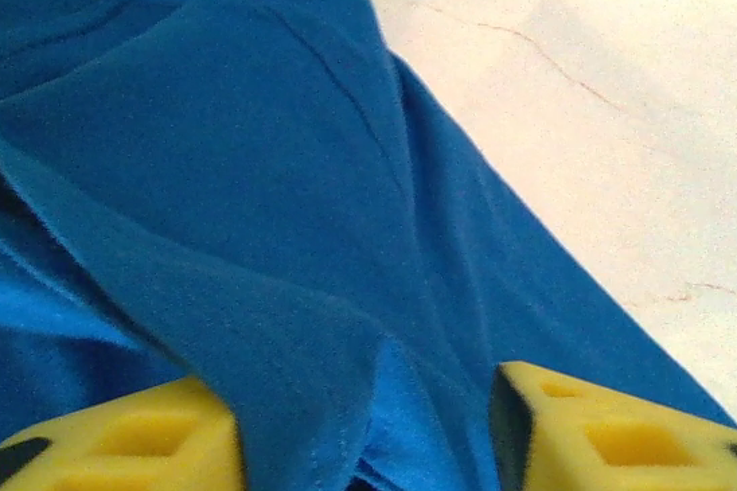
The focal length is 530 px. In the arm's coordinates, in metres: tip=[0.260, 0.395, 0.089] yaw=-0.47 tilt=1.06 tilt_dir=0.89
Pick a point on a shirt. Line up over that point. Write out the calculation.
Shirt: pixel (299, 279)
Going straight down, the gripper lands at: (295, 437)
Error right in the image ~ -0.006 m
Error up in the image ~ 0.044 m
Image right, in the arm's axes = (cos(yaw), sin(yaw)) = (cos(-0.47), sin(-0.47)) = (0.892, -0.453)
Image up, in the arm's axes = (-sin(yaw), cos(yaw)) = (0.453, 0.892)
Move = error right * image right + error up * image up = -0.006 * (0.892, -0.453) + 0.044 * (0.453, 0.892) = (0.015, 0.042) m
New position = tip + move = (0.260, 0.395) + (0.015, 0.042) = (0.275, 0.437) m
Distance to move = sqrt(0.015**2 + 0.042**2) = 0.045 m
Lined up to begin with (within 0.02 m)? 0.045 >= 0.02, so no
